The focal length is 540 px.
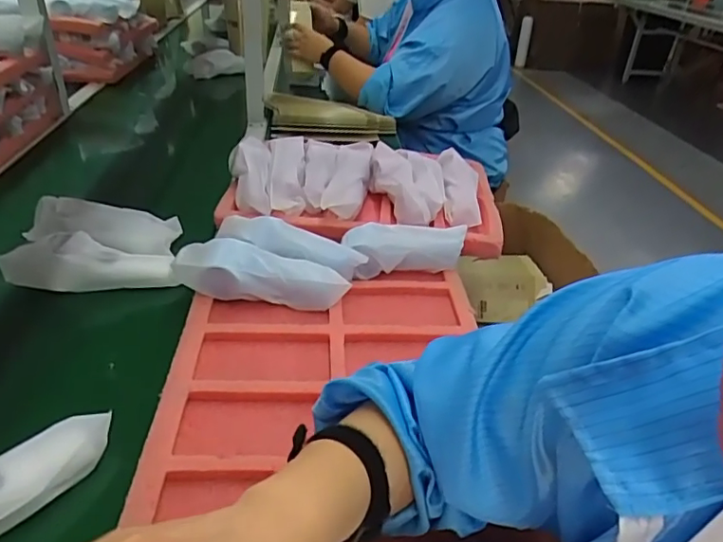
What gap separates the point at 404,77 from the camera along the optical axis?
135.3 centimetres

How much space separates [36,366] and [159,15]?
2.020 meters

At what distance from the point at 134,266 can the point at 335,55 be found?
3.098 ft

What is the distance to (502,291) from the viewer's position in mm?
1360

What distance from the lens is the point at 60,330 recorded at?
0.675 m

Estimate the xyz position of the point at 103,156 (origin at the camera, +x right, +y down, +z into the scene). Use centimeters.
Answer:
(-73.1, -32.4, 153.5)

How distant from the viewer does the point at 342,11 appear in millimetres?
2655

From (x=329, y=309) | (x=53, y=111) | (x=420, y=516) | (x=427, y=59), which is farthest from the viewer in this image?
(x=427, y=59)

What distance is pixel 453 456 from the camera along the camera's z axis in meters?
0.348

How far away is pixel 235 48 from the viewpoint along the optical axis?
1752mm

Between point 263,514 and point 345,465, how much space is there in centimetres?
7.8

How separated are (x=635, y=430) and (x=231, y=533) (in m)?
0.184

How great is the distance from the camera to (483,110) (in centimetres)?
150.9

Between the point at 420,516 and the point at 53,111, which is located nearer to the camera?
the point at 420,516

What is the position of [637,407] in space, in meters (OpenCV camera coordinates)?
(0.120, 0.060, 0.236)

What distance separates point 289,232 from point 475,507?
0.423m

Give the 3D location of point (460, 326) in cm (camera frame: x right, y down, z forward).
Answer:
(11.6, 6.5, 63.2)

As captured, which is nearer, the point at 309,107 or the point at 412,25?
the point at 309,107

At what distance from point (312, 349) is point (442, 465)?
275mm

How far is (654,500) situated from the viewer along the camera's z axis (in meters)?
0.221

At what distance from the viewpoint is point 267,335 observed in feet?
1.992

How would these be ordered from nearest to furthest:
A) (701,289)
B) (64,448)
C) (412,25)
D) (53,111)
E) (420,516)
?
(701,289)
(420,516)
(64,448)
(53,111)
(412,25)
